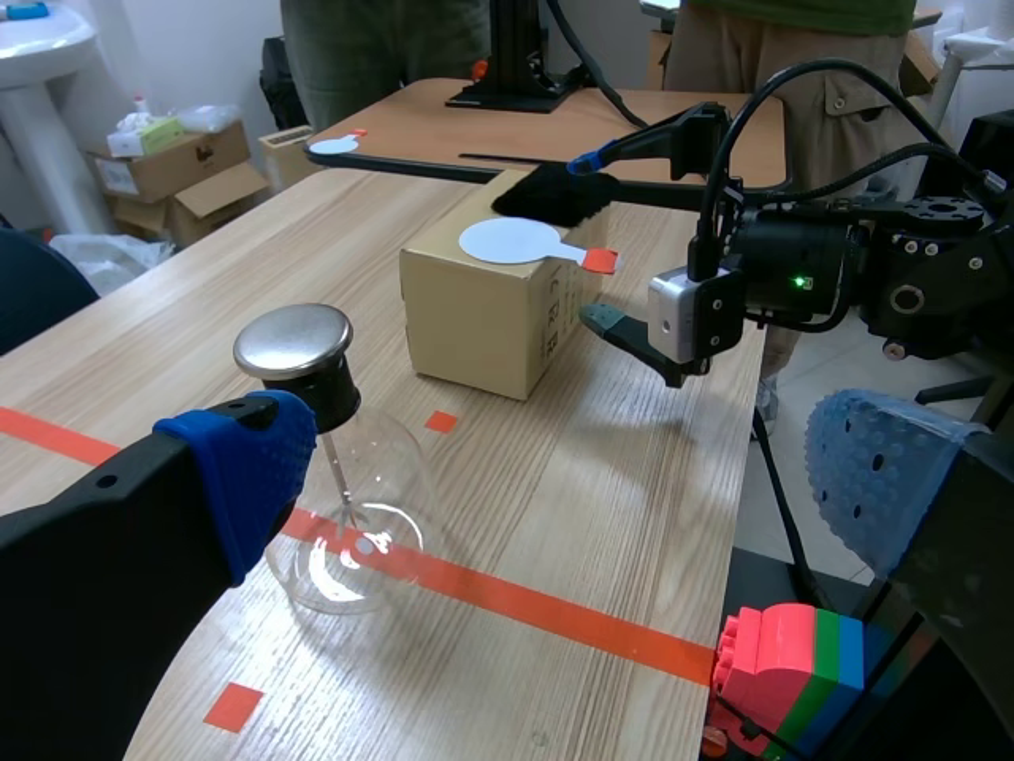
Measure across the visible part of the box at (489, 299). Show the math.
True size ≈ 13.2 cm
Edge pixels: (434, 225), (543, 371)
Size in pixels = √((543 − 434)² + (371 − 225)²) = 182 px
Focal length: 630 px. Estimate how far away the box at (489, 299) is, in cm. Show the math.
Depth = focal length × true size / size in pixels = 630 × 13.2 / 182 = 45.7 cm
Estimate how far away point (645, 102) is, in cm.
105.2
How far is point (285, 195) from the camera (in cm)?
77.3
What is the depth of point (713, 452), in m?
0.416
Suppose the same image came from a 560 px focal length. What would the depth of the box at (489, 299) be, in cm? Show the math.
Depth = focal length × true size / size in pixels = 560 × 13.2 / 182 = 40.6 cm
